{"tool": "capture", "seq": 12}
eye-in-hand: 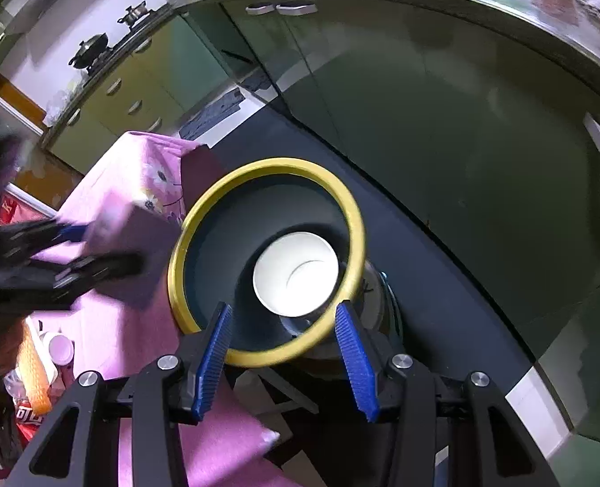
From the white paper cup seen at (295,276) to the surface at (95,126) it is 72.1 inches.
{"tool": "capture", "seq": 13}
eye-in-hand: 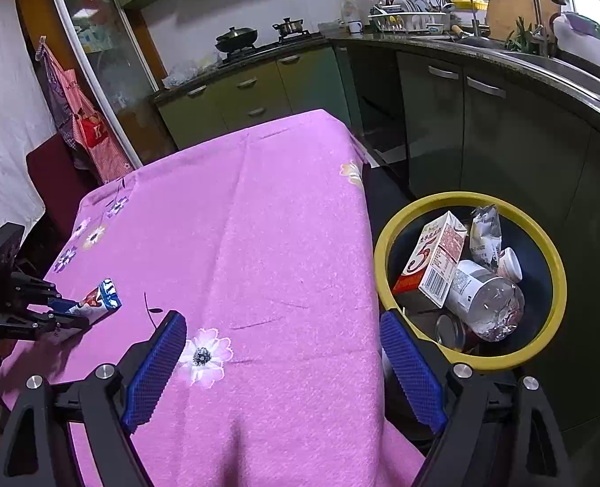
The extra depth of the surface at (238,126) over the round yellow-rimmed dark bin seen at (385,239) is 58.4 inches.
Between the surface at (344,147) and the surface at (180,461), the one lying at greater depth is the surface at (344,147).
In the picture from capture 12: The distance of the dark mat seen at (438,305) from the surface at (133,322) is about 31.7 inches.
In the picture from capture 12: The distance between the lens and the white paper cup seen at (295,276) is 17.2 inches.
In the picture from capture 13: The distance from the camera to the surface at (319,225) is 10.7 inches.
